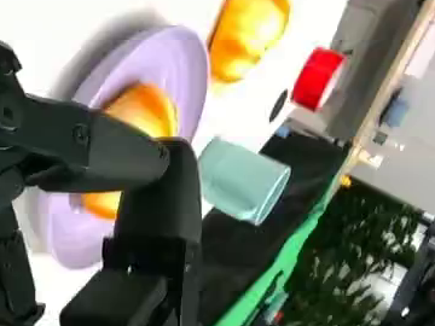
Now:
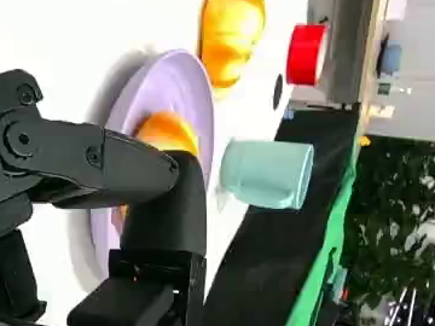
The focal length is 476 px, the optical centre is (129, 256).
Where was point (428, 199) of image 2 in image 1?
[383, 254]
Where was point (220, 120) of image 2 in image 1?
[210, 113]
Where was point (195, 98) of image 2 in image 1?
[189, 82]
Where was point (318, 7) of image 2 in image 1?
[347, 39]
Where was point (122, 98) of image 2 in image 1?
[108, 60]
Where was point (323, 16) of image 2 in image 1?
[349, 48]
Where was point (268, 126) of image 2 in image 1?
[258, 136]
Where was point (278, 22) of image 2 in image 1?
[300, 37]
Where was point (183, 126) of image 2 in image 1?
[168, 106]
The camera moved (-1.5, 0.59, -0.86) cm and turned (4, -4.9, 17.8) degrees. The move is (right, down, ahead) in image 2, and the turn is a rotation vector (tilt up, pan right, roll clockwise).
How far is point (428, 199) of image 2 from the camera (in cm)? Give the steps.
Same point in image 1: (383, 254)
Lens distortion: small
Corrected for the turn = (383, 254) rotated by (-4, 4.9, -17.8) degrees = (428, 200)
Parallax in y = 200 − 199 = 1 px, too small to triangulate
Estimated depth ≈ 386.8 cm
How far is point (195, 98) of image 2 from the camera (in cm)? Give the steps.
Same point in image 1: (189, 82)
Lens distortion: small
Corrected for the turn = (189, 82) rotated by (-4, 4.9, -17.8) degrees = (178, 101)
Parallax in x = 178 − 195 = -17 px
Pixels from centre = 178 − 129 = 49 px
Depth = (focal length × move right − pixels from centre × move ahead) ÷ parallax = (476 × (-1.5) − 49 × (-0.86)) ÷ (-17) = (-714 − (-42.14)) ÷ (-17) = -671.86 ÷ (-17) = 39.5 cm
